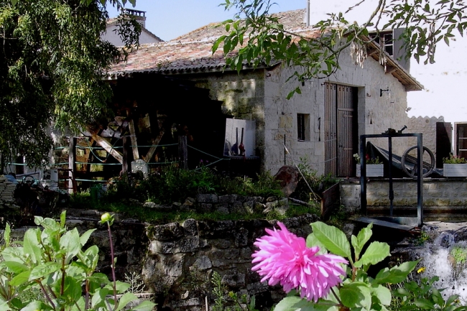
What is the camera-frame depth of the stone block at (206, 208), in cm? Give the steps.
Edge pixels: (197, 205), (212, 206)
True size parallel to the image plane: about 30.2 cm
Size in pixels = sqrt((212 - 197)^2 + (206 - 205)^2) = 15 px
Focal length: about 560 px
Depth = focal length * true size / size in pixels = 560 * 30.2 / 15 = 1127.5 cm
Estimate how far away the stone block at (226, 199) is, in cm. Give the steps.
Edge pixels: (218, 198), (236, 198)
True size parallel to the image plane: about 37.0 cm
Size in pixels = 236 - 218 = 18 px
Depth = focal length * true size / size in pixels = 560 * 37.0 / 18 = 1151.1 cm
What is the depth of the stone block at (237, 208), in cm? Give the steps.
Edge pixels: (229, 210), (245, 210)
True size parallel to the image plane: about 30.2 cm
Size in pixels = 245 - 229 = 16 px
Depth = focal length * true size / size in pixels = 560 * 30.2 / 16 = 1057.0 cm
